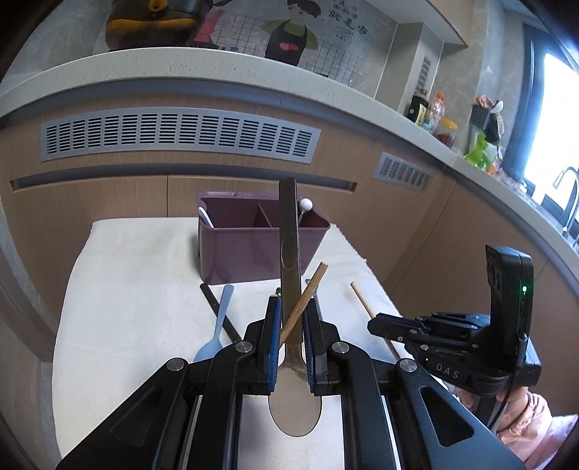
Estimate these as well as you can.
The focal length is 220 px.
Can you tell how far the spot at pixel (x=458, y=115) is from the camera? I'd say 68.2 cm.
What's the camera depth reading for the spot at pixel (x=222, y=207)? That's 31.1 cm.
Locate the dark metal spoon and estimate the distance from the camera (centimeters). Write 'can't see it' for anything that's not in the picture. (x=289, y=260), 12.9 cm
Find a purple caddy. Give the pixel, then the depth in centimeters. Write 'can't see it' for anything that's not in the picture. (x=235, y=253), 28.2 cm
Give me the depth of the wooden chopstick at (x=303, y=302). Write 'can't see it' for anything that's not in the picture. It's about 11.6 cm away.
